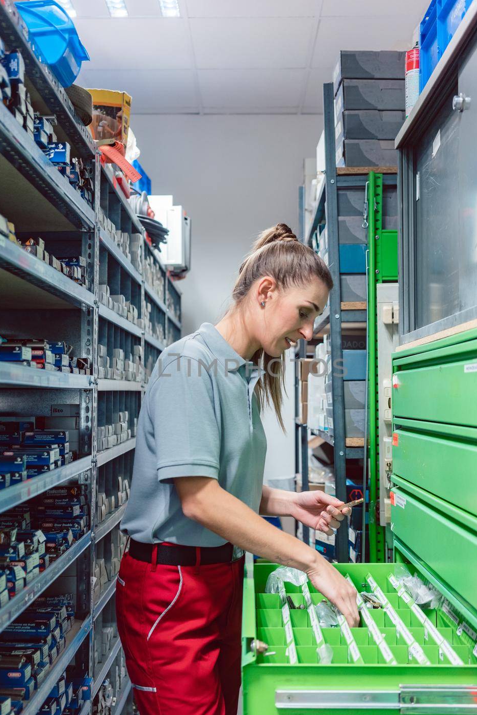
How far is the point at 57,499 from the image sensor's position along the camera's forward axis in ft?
6.52

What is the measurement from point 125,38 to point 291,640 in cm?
432

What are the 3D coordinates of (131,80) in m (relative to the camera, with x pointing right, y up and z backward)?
(-0.86, 2.22, -5.08)

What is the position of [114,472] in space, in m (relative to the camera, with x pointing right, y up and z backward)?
(-0.55, -0.52, -2.81)

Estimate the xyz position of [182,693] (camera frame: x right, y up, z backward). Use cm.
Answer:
(-13, -78, -145)

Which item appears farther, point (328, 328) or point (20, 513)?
point (328, 328)

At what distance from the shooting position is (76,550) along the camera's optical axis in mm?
1863

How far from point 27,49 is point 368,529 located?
2.20 metres

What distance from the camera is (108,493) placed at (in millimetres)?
2652

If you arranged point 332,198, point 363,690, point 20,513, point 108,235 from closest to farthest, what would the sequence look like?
point 363,690
point 20,513
point 108,235
point 332,198

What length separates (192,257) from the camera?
229 inches

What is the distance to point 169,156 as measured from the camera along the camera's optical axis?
576 centimetres

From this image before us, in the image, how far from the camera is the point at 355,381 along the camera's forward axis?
2.81 m

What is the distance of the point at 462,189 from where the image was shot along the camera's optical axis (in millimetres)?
1487

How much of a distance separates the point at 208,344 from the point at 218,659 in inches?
32.0

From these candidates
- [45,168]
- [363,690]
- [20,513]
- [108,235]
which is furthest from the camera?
[108,235]

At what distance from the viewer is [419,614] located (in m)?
1.42

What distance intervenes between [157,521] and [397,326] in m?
1.56

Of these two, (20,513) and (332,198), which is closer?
(20,513)

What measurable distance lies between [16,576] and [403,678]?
0.82 metres

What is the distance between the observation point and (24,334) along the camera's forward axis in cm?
213

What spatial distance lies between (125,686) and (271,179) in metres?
4.36

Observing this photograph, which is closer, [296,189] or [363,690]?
[363,690]
